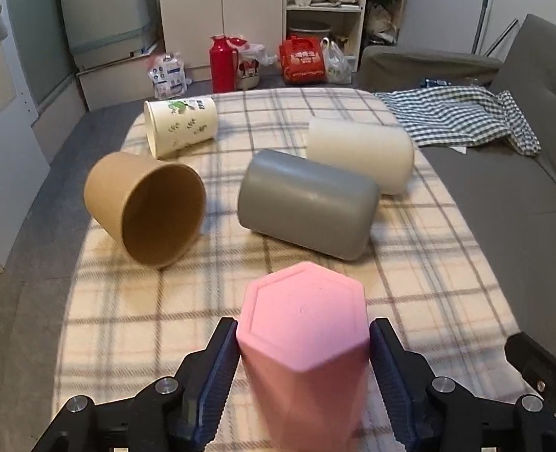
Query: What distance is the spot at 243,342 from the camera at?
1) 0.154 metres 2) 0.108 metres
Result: 2
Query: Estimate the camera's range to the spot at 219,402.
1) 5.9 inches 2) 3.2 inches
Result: 2
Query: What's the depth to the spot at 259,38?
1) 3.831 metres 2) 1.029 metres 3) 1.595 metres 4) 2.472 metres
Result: 3
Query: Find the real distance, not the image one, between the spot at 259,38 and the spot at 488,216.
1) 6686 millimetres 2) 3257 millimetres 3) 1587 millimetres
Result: 3
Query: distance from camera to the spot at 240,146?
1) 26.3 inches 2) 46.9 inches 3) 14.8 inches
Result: 3
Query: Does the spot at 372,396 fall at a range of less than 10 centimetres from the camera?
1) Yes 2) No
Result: 2
